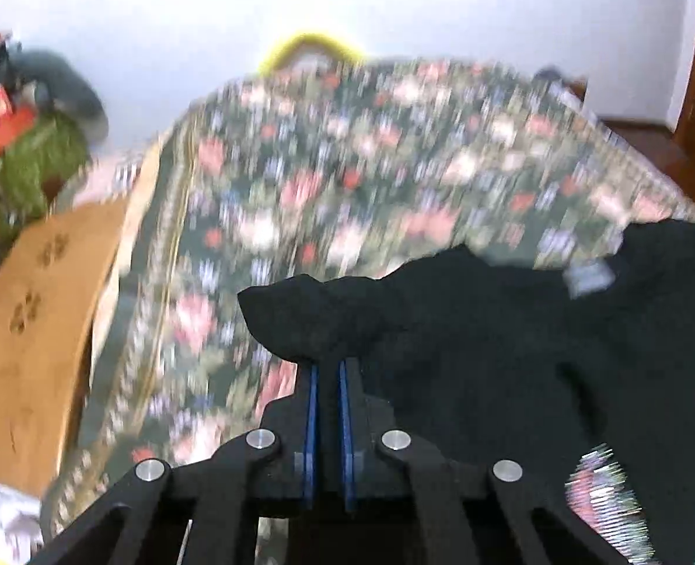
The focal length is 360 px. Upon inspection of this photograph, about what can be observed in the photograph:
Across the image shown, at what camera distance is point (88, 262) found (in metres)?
0.44

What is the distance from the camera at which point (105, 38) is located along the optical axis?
0.88m

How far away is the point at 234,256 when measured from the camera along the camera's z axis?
39.5 cm

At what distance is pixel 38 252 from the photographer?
0.48 metres

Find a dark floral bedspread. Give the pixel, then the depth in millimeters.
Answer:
[329,183], 432 millimeters

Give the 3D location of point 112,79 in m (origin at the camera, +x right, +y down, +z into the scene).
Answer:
(-0.912, -0.801, 1.013)

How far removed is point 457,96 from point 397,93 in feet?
0.34

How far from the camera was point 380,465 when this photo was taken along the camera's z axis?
6.8 cm

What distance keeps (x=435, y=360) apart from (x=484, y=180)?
0.26m

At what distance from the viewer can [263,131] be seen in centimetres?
47.8

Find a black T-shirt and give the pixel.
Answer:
(533, 347)

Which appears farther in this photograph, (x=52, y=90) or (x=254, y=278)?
(x=52, y=90)

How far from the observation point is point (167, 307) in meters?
0.34

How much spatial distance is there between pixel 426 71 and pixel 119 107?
1.25m

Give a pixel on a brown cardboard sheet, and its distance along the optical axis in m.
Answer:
[31, 323], 0.371 m

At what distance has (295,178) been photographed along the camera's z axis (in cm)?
46.0

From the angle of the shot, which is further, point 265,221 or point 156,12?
point 156,12

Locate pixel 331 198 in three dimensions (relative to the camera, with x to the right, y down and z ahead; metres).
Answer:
(-0.019, -0.099, 0.413)

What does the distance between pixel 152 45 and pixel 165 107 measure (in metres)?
0.28

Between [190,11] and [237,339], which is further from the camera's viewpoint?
[190,11]
